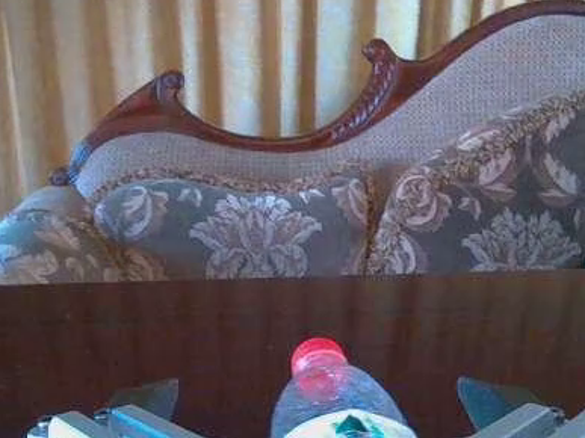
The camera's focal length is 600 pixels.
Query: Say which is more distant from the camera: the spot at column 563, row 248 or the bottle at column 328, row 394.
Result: The spot at column 563, row 248.
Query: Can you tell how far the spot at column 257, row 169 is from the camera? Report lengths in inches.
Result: About 63.4in.
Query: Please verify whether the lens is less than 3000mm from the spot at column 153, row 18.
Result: Yes.
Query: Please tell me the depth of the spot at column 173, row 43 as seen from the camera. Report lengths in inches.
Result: About 82.2in.
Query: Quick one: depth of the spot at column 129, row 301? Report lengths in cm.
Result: About 50.0cm.
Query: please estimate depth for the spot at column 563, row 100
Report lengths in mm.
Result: About 1486mm.
